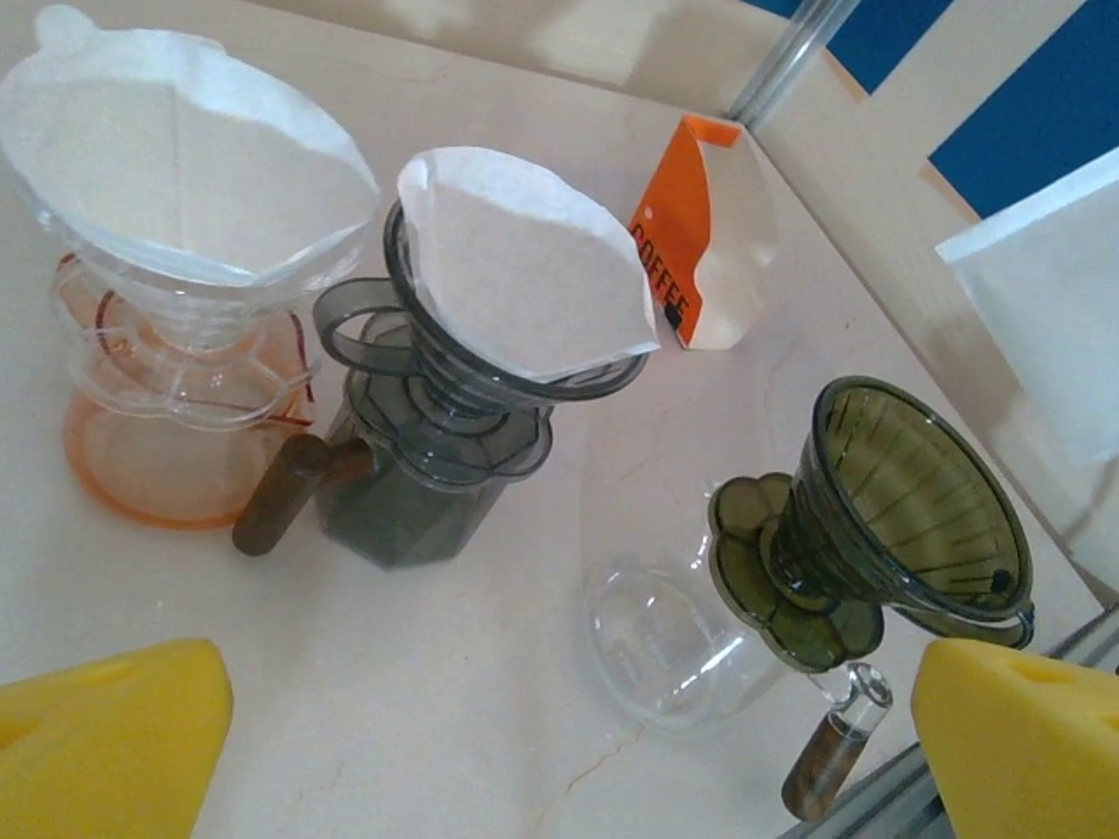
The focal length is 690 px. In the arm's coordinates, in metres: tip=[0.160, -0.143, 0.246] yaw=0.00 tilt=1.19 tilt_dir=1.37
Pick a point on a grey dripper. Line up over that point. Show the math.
Grey dripper: at (464, 402)
Going straight down, the gripper lands: below the picture
Offset right in the picture ≈ 0.011 m
Offset up in the picture ≈ 0.140 m
Picture right, in the arm's axes = (cos(yaw), sin(yaw)) = (cos(0.00), sin(0.00)) = (1.000, 0.000)
Picture up, in the arm's axes = (-sin(yaw), cos(yaw)) = (0.000, 1.000)
Move = offset right × picture right + offset up × picture up = 0.011 × (1.000, 0.000) + 0.140 × (0.000, 1.000) = (0.011, 0.140) m
Target = tip + move = (0.160, -0.143) + (0.011, 0.140) = (0.171, -0.003) m
Distance to move = √(0.011² + 0.140²) = 0.140 m
Lined up to begin with (within 0.02 m)? 0.140 ≥ 0.02, so no
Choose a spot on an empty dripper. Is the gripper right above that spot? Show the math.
Empty dripper: at (910, 499)
Going straight down, the gripper lands: below the picture
Offset right in the picture ≈ 0.207 m
Offset up in the picture ≈ 0.132 m
Picture right, in the arm's axes = (cos(yaw), sin(yaw)) = (cos(0.00), sin(0.00)) = (1.000, 0.000)
Picture up, in the arm's axes = (-sin(yaw), cos(yaw)) = (0.000, 1.000)
Move = offset right × picture right + offset up × picture up = 0.207 × (1.000, 0.000) + 0.132 × (0.000, 1.000) = (0.207, 0.132) m
Target = tip + move = (0.160, -0.143) + (0.207, 0.132) = (0.367, -0.011) m
Distance to move = √(0.207² + 0.132²) = 0.246 m
Lined up (within 0.02 m)? 0.246 ≥ 0.02, so no
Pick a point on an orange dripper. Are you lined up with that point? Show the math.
Orange dripper: at (175, 350)
Going straight down, the gripper lands: below the picture
Offset right in the picture ≈ -0.094 m
Offset up in the picture ≈ 0.151 m
Picture right, in the arm's axes = (cos(yaw), sin(yaw)) = (cos(0.00), sin(0.00)) = (1.000, 0.000)
Picture up, in the arm's axes = (-sin(yaw), cos(yaw)) = (0.000, 1.000)
Move = offset right × picture right + offset up × picture up = -0.094 × (1.000, 0.000) + 0.151 × (0.000, 1.000) = (-0.094, 0.151) m
Target = tip + move = (0.160, -0.143) + (-0.094, 0.151) = (0.066, 0.008) m
Distance to move = √((-0.094)² + 0.151²) = 0.178 m
Lined up (within 0.02 m)? 0.178 ≥ 0.02, so no
